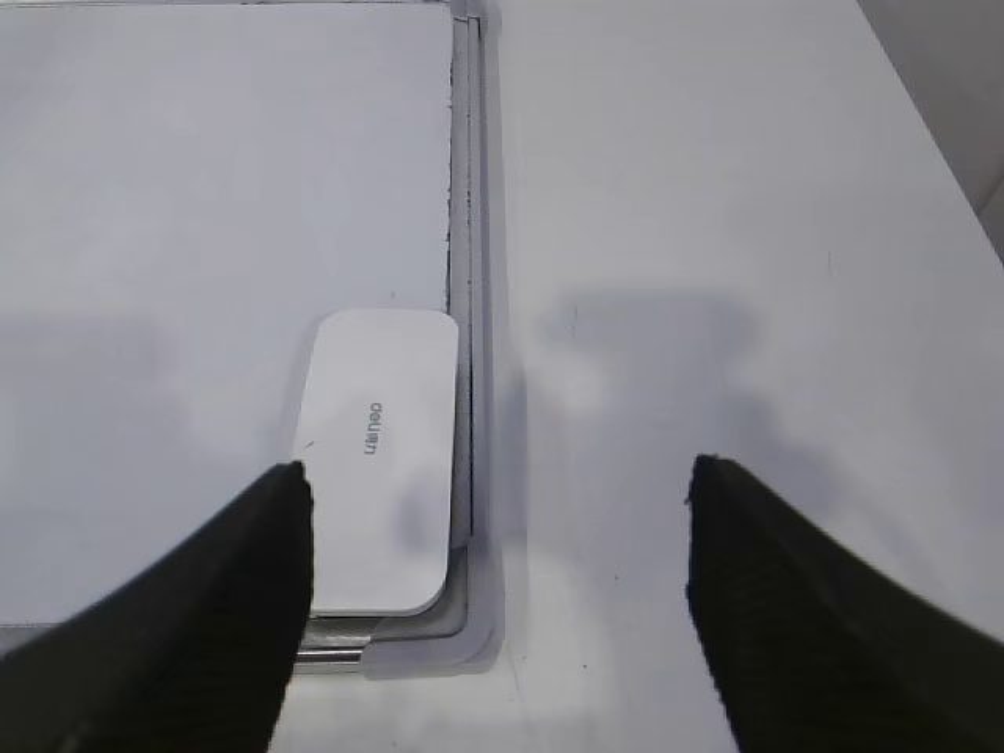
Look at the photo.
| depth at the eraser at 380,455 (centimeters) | 29 |
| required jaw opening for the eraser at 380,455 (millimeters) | 56 |
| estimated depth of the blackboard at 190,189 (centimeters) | 42 |
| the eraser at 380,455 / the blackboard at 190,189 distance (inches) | 9 |
